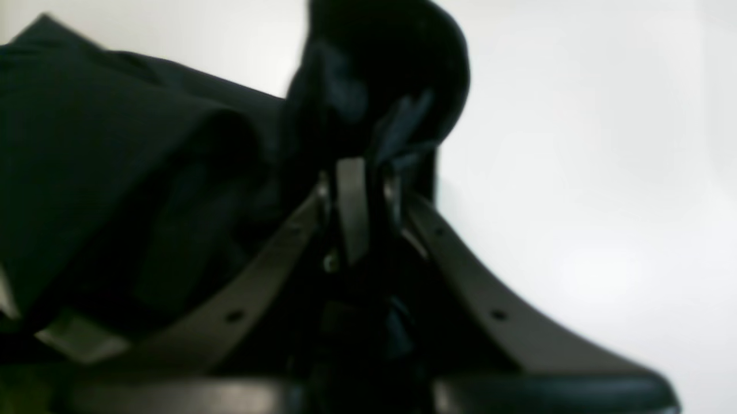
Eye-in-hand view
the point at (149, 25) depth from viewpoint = 225 mm
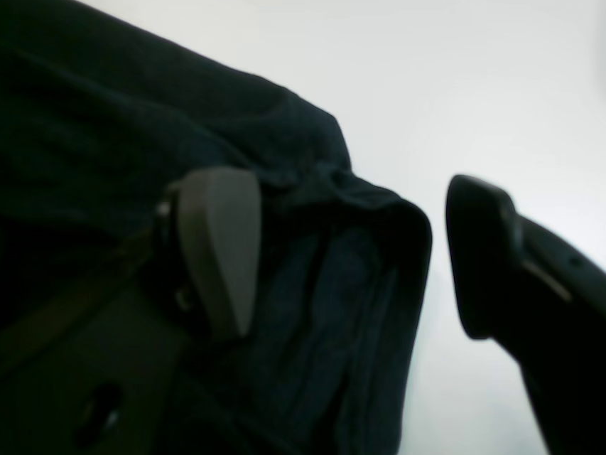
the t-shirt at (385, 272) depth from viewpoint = 160 mm
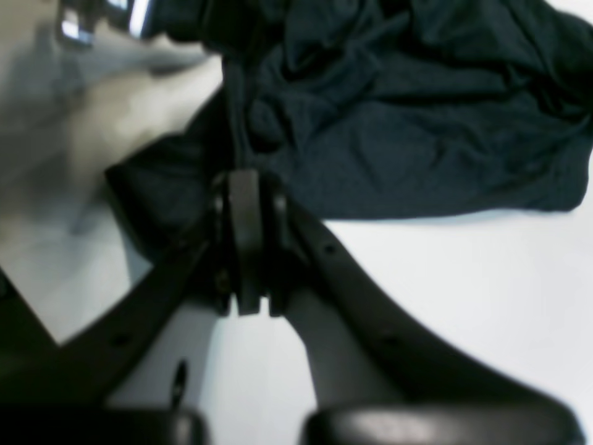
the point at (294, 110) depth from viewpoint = 237 mm
